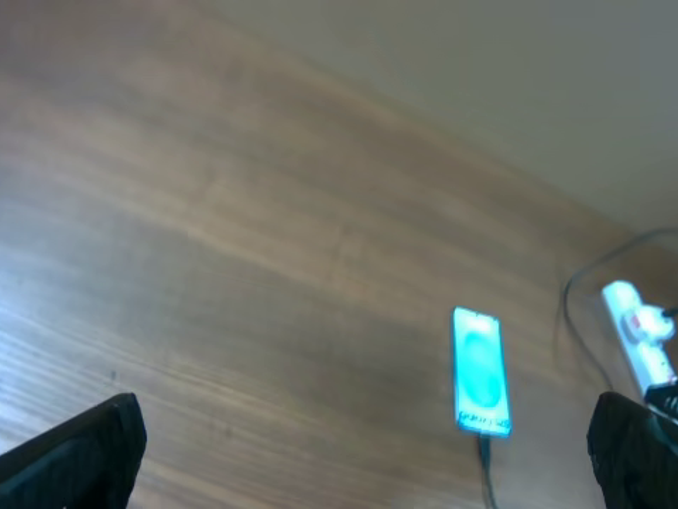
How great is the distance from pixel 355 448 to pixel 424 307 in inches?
7.52

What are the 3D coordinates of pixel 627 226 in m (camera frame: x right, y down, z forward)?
(0.558, -0.053, 0.844)

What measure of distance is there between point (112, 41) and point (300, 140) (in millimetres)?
258

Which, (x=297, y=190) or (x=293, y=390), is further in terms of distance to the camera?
(x=297, y=190)

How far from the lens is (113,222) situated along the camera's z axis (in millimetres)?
457

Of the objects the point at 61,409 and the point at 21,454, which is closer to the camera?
the point at 21,454

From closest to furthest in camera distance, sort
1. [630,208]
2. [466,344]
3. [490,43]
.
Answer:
[466,344], [490,43], [630,208]

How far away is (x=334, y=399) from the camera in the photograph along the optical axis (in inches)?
17.46

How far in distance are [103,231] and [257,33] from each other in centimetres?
41.3

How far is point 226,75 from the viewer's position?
63.1 cm

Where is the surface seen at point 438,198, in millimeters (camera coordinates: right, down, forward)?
(147, -82, 666)

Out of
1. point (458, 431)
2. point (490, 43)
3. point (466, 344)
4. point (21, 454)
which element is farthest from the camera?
point (490, 43)

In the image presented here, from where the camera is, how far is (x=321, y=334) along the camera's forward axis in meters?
0.476

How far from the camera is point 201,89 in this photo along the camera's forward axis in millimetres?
599

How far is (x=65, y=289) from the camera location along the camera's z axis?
0.407 meters

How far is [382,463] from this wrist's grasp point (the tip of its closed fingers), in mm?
371

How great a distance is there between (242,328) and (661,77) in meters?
0.666

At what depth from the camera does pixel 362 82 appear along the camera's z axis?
0.728m

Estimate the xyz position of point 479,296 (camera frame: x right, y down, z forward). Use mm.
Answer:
(185, 55, 592)

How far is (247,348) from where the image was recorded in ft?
1.442

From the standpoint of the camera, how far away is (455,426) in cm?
47.7

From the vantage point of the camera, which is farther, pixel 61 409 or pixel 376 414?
pixel 376 414

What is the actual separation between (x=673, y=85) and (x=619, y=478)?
29.54 inches

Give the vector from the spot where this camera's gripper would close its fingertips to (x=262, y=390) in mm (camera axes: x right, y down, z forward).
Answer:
(-75, 91, 328)

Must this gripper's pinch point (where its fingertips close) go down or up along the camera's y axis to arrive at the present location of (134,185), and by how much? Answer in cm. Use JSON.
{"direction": "up", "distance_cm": 10.5}

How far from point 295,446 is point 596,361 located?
448 millimetres

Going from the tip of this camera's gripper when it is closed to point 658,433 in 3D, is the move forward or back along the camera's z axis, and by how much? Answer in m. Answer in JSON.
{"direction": "back", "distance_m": 0.025}
